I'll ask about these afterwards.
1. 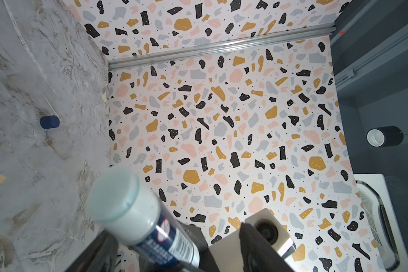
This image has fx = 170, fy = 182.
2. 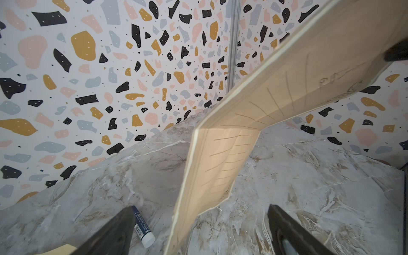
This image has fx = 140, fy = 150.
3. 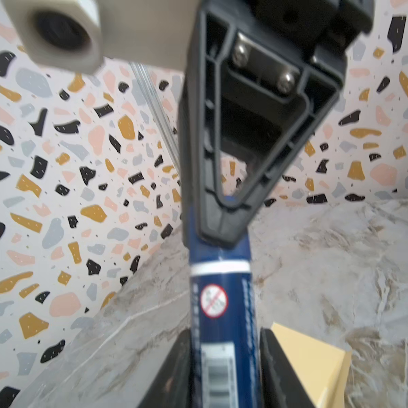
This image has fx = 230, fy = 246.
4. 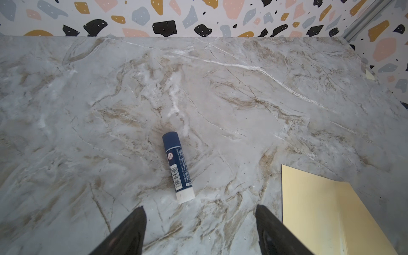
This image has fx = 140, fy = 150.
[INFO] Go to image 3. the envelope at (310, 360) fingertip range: 279 mm
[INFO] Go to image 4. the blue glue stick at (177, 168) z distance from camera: 202 mm
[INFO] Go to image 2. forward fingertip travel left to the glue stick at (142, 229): 136 mm
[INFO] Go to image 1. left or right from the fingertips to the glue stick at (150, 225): Left
